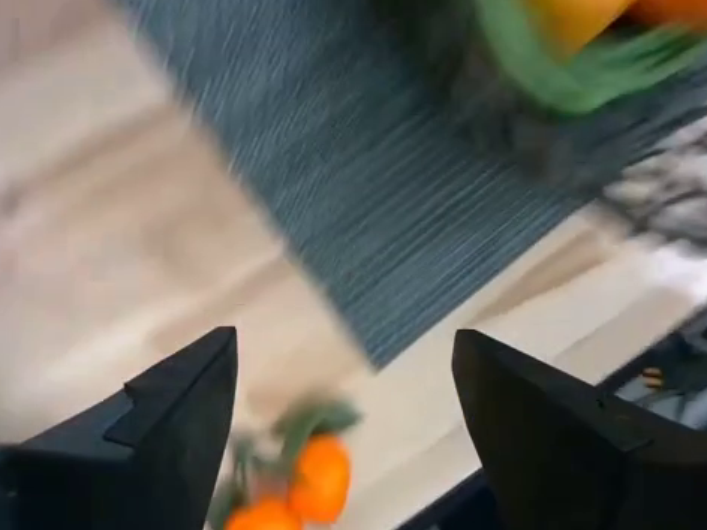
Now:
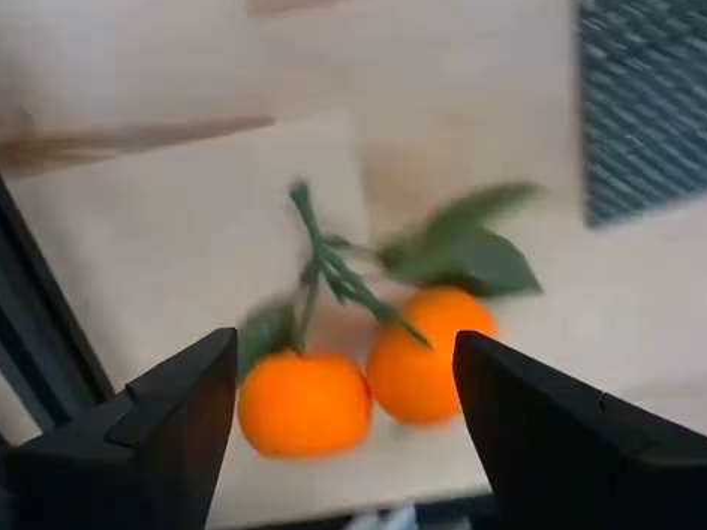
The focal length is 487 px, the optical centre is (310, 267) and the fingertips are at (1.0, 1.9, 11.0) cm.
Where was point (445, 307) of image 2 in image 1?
[318, 452]
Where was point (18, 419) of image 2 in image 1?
out of view
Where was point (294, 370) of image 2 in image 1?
[249, 517]
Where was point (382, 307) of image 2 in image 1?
[285, 463]
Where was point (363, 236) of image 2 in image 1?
[256, 426]
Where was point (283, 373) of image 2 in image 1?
[244, 520]
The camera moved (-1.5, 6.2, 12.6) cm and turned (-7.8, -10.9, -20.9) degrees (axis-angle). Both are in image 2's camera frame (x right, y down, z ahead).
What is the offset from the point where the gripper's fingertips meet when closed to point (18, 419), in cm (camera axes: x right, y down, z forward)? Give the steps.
In image 1: out of view, so can't triangulate
Estimated depth ≈ 18.3 cm
Right of the camera ≈ -11.1 cm
Down from the camera ≈ 5.8 cm
Offset = (right, down, depth) − fingertips = (-11.1, 5.8, 18.3) − (1.0, 1.9, 11.0) = (-12.1, 3.9, 7.3) cm
Between the fingers? no
